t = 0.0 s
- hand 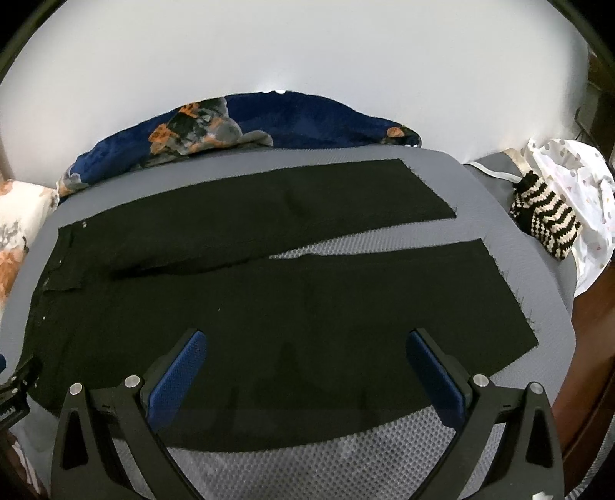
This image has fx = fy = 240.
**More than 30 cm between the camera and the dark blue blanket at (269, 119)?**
yes

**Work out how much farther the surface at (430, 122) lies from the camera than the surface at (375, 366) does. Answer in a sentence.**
That's about 31.9 cm.

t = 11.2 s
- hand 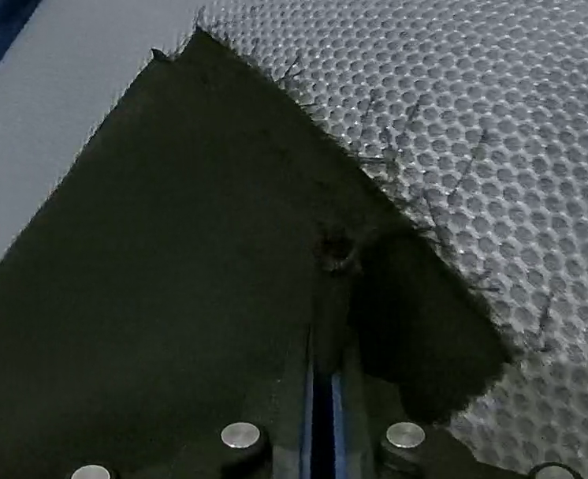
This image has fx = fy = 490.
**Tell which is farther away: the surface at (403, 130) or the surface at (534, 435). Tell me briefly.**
The surface at (403, 130).

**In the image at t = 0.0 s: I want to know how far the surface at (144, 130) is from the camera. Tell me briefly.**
Close to 38.2 cm.

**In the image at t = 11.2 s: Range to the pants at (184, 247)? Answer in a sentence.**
The camera is 15.3 cm from the pants at (184, 247).

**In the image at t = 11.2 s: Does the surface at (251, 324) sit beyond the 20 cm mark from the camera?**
no

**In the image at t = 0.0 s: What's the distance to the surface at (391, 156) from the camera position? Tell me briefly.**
Around 46.4 cm.

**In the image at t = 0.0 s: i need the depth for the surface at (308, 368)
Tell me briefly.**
Maybe 19.9 cm.

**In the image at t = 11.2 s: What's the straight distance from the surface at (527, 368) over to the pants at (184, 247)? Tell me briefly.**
Approximately 10.6 cm.

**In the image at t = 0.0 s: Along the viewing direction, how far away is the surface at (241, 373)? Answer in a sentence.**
I'd say 19.2 cm.

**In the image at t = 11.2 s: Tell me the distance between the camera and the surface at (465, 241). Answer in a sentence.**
I'd say 11.8 cm.

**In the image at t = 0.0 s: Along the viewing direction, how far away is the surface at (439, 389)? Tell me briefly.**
Approximately 7.5 cm.

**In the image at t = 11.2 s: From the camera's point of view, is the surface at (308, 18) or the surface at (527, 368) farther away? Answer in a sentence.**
The surface at (308, 18), it's more distant.

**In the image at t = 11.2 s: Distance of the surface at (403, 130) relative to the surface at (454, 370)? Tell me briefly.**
approx 6.9 cm

